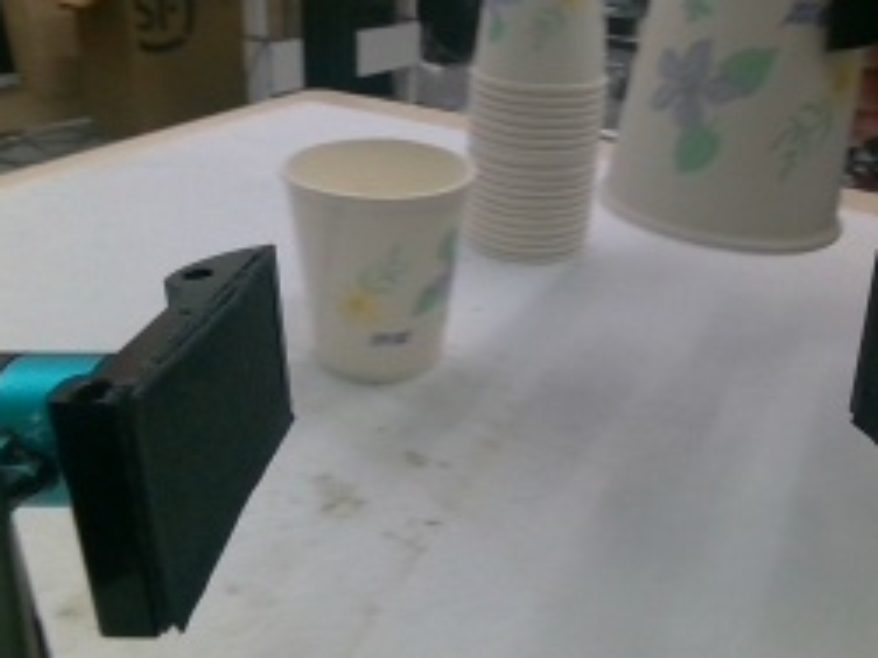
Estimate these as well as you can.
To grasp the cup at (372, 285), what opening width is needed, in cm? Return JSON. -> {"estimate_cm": 5.7}
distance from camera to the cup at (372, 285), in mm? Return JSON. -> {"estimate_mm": 274}
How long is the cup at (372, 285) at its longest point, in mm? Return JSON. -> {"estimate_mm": 99}
